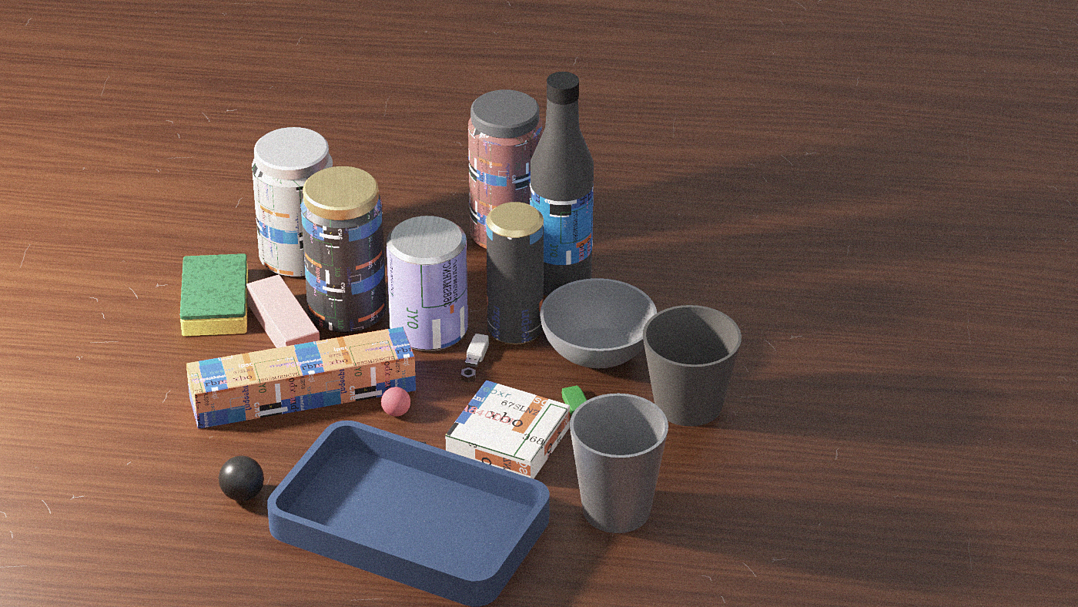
Estimate the camera's range to the nut seen at (468,374). Use a full sentence.
Answer: Seen from the camera, the nut seen at (468,374) lies at a depth of 2.43 m.
Tell me the distance from the viewpoint to the block seen at (280,313). Use a full sentence.
Answer: The picture puts the block seen at (280,313) at a depth of 2.45 m.
How far into the scene is the can seen at (428,282), counting from the camera? Use a full sentence.
Answer: The estimated depth of the can seen at (428,282) from the camera is 2.40 m.
Is the bottle seen at (564,186) less than 5 m away from where the picture was taken? Return a boolean.
Answer: True
How far is pixel (247,458) from me, looking through this camera? Use a full sentence.
Answer: Relative to the camera, pixel (247,458) sits at a depth of 2.28 m.
What's the camera depth reading for pixel (309,476)? Use a full sentence.
Answer: The depth of pixel (309,476) is 2.30 m.
Distance of pixel (551,85) from the lens? Use a full sentence.
Answer: The estimated depth of pixel (551,85) from the camera is 2.39 m.
